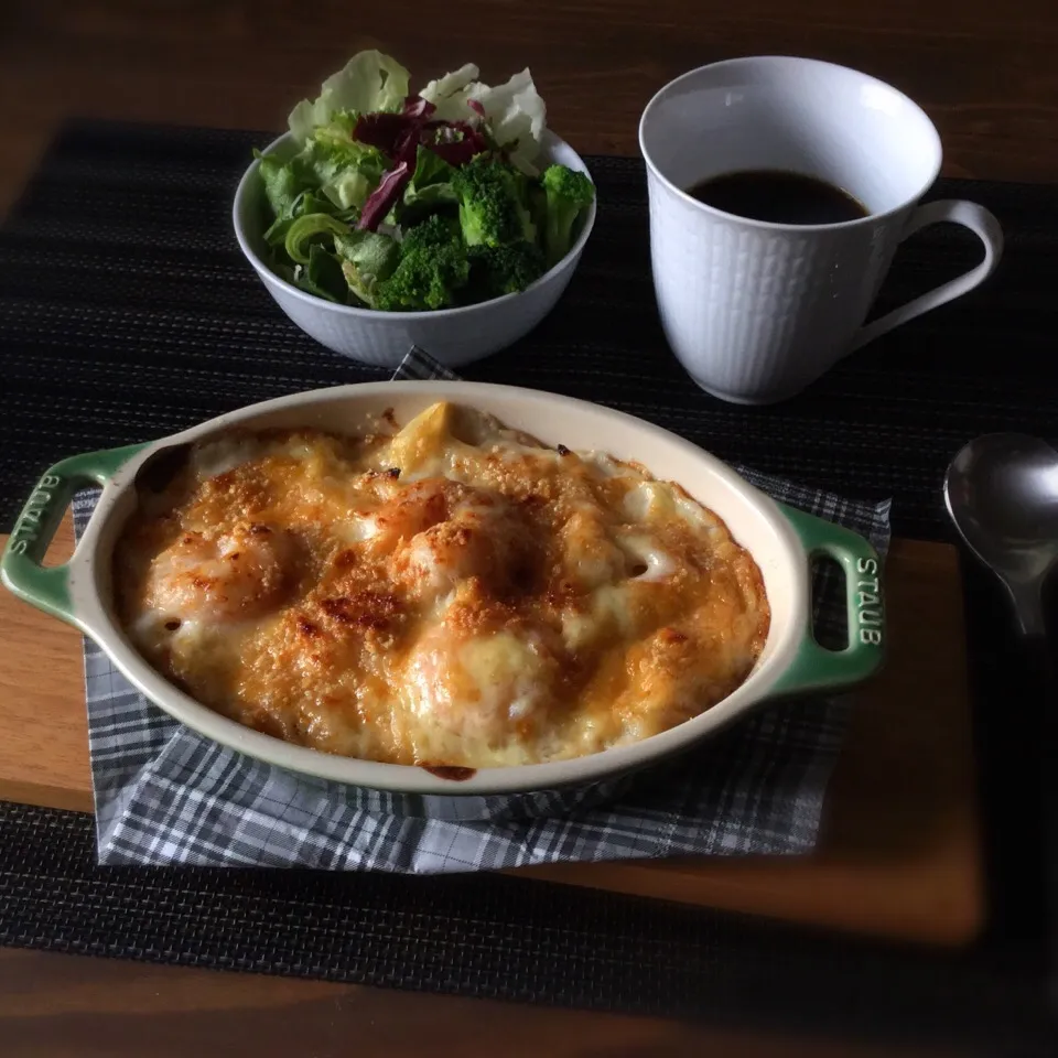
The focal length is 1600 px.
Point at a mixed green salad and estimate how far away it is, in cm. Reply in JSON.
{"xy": [418, 190], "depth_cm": 51.7}
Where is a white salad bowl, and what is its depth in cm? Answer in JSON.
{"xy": [407, 326], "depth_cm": 49.6}
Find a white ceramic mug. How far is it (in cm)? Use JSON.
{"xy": [788, 271], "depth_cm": 46.0}
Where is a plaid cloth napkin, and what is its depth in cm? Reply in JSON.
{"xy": [360, 829], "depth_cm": 41.6}
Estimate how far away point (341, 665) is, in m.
0.407
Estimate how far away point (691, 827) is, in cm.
41.1
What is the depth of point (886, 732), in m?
0.434
